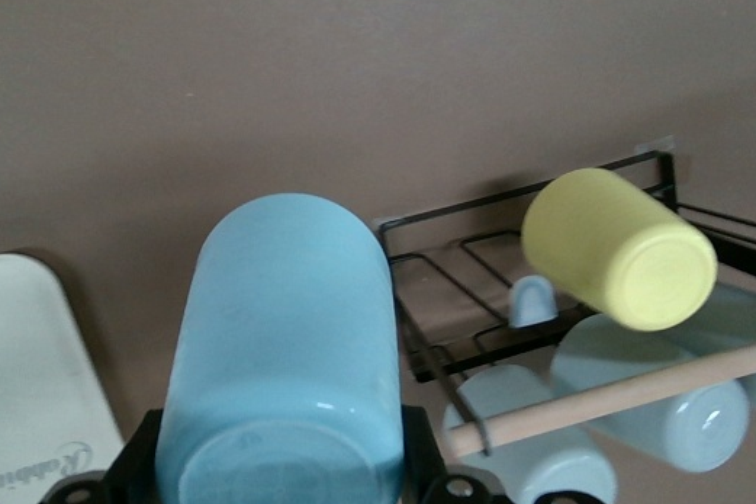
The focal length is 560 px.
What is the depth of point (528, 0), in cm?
39.0
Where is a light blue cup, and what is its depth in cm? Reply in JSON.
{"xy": [282, 366], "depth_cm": 12.3}
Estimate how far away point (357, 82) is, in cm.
38.9
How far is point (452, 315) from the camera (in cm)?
43.7
